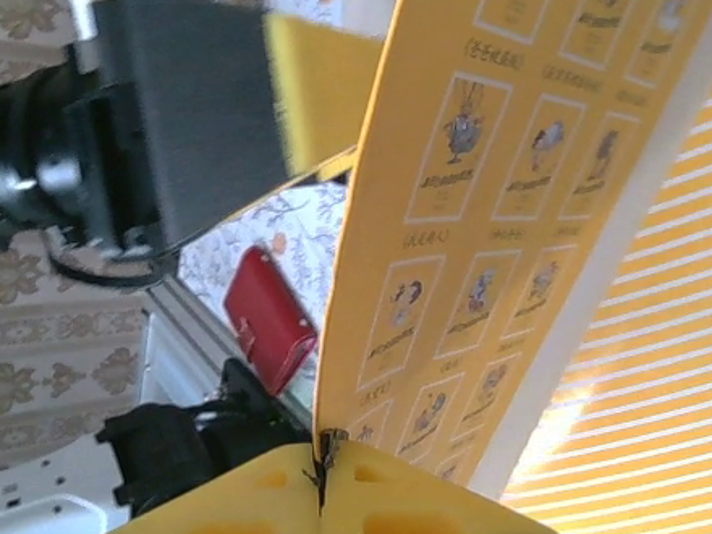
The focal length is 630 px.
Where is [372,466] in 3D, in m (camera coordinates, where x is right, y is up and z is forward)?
(0.002, -0.026, 0.084)

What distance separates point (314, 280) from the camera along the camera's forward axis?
0.490m

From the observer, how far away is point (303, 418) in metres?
0.518

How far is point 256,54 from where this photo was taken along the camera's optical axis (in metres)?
0.132

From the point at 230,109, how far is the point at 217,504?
0.089 m

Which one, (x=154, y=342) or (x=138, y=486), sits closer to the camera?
(x=138, y=486)

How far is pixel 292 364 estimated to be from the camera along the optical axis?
501mm

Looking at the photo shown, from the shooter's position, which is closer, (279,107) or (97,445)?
(279,107)

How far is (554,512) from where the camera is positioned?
231 millimetres

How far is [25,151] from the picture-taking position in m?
0.199

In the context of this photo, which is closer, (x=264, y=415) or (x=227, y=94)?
(x=227, y=94)

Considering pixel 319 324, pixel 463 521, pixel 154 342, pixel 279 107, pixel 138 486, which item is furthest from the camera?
pixel 154 342

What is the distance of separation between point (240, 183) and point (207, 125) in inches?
0.58

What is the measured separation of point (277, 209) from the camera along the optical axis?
1.719 feet

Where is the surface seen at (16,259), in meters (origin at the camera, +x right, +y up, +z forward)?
(-0.361, 0.007, 0.648)

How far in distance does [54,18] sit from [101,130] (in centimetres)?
52.2

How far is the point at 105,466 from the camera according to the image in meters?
0.419

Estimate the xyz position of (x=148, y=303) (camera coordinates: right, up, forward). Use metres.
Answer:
(-0.254, -0.044, 0.758)

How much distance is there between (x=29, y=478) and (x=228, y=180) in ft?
1.145

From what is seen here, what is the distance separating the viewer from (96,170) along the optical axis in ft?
0.497

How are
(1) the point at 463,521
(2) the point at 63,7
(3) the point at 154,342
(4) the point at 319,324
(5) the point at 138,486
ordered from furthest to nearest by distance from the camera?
1. (3) the point at 154,342
2. (2) the point at 63,7
3. (4) the point at 319,324
4. (5) the point at 138,486
5. (1) the point at 463,521

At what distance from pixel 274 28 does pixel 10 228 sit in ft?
0.490

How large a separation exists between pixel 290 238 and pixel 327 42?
38.1 centimetres
